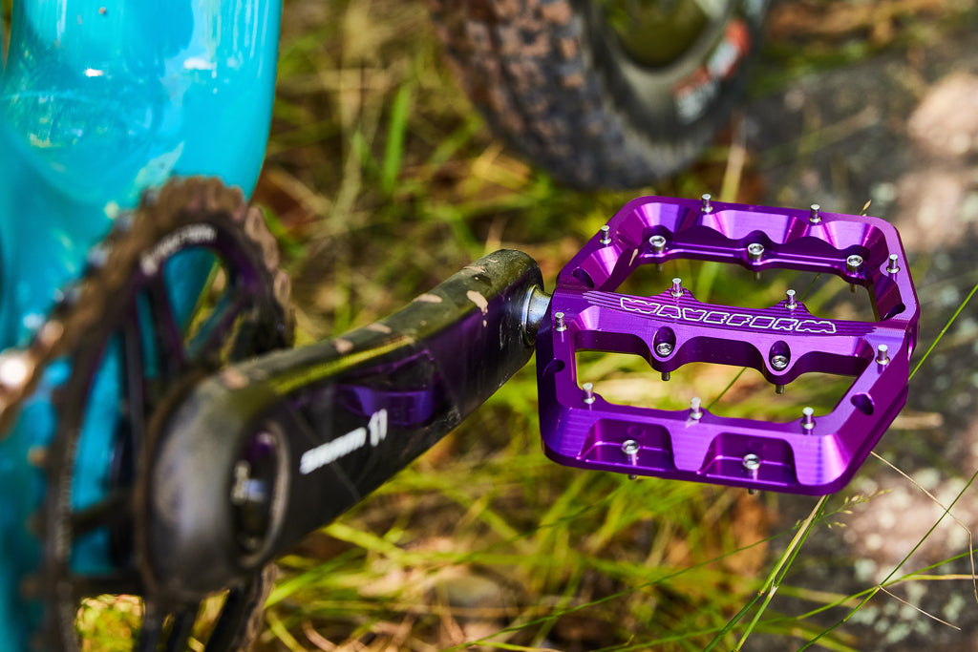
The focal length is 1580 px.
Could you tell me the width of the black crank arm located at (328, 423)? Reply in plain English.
Maybe 4.2 cm.
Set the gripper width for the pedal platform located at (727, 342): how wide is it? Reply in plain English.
10.7 cm, roughly.
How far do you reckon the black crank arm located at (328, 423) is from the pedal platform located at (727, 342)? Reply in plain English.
I'd say 11.8 cm.
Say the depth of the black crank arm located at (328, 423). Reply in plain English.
Looks like 41.0 cm.
